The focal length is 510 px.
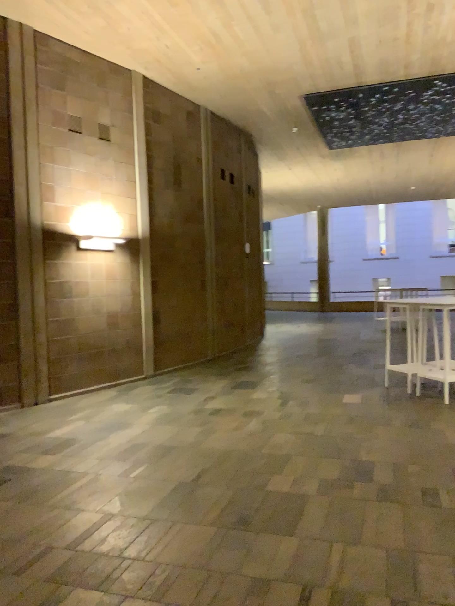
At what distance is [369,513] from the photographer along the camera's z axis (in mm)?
3107

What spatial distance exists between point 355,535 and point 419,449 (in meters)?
1.59

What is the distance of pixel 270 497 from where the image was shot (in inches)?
134

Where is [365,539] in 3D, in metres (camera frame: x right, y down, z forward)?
(0.77, 1.35, 2.81)

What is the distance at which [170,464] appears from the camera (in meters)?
4.06

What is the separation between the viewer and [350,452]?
4191 mm

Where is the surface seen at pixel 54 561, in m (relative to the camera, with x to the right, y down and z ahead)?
(-0.92, 1.42, 2.70)

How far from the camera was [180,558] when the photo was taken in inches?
105

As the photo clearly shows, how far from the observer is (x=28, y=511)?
3.33 meters

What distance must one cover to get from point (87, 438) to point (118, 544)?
82.2 inches

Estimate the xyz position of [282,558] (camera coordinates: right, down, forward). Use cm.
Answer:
(29, 137, 265)

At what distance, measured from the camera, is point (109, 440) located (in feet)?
15.5

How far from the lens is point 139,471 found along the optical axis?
393 cm

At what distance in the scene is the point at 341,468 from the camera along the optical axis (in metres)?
3.85
